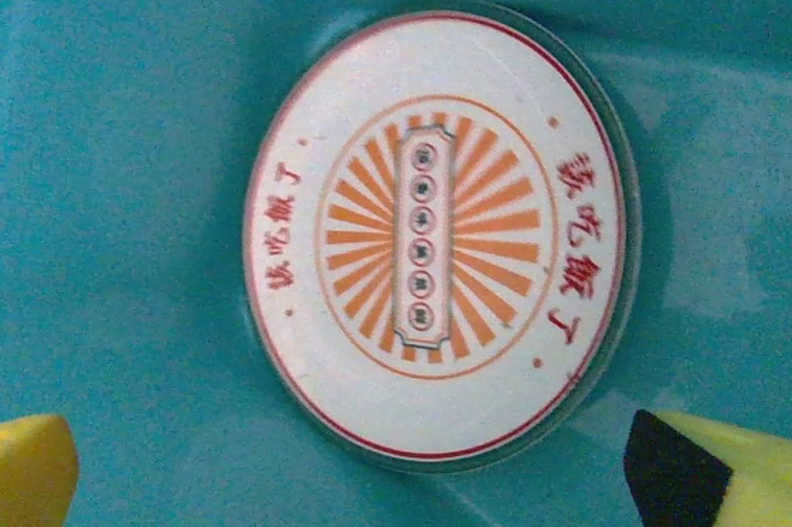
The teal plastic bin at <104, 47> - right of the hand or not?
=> no
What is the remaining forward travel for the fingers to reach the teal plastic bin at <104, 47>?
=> 157 millimeters from the fingertips.
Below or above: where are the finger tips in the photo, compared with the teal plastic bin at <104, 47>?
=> The finger tips appear below the teal plastic bin at <104, 47> in the photo.
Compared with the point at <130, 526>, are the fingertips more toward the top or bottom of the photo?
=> The fingertips are nearer the top of the photo than the point at <130, 526>.
